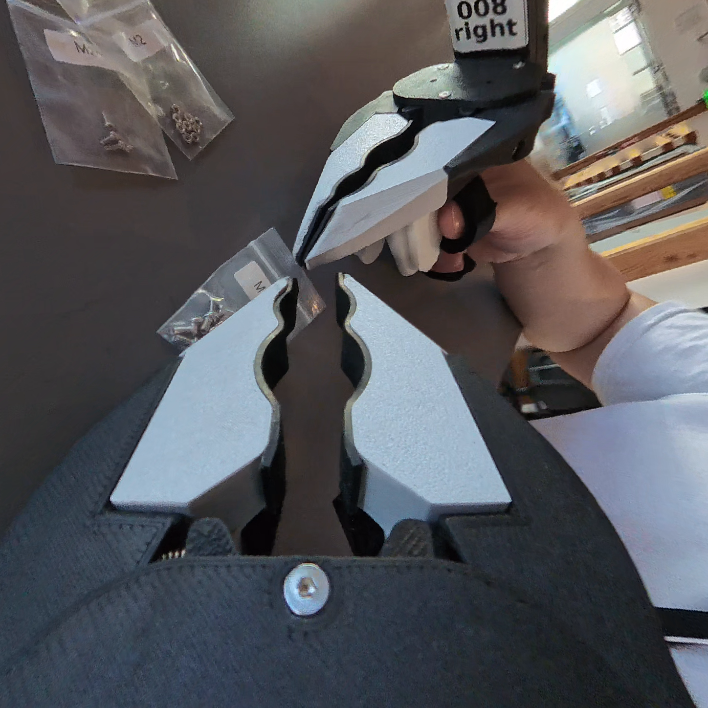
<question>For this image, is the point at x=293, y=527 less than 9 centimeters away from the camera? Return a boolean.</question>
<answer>false</answer>
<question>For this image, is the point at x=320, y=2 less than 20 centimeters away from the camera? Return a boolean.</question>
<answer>false</answer>
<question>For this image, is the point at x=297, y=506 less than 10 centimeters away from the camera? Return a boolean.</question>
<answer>false</answer>
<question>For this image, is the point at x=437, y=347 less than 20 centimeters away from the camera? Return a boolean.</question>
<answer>true</answer>
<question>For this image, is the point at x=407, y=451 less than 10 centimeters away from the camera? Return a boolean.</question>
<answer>true</answer>
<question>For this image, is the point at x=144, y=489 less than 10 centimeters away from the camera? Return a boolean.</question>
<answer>true</answer>
